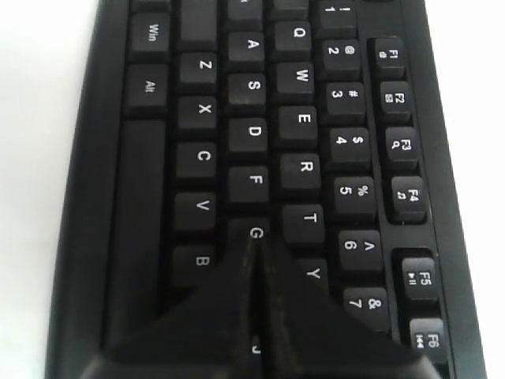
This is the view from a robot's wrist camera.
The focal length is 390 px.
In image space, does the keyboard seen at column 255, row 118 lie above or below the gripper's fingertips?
above

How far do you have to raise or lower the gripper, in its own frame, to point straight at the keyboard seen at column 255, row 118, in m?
0.042 metres up

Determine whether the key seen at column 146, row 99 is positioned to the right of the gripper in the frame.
no

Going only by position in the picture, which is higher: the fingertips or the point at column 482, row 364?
the fingertips

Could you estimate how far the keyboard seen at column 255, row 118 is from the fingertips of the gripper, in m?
0.060 metres

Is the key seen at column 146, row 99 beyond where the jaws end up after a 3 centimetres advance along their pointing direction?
yes

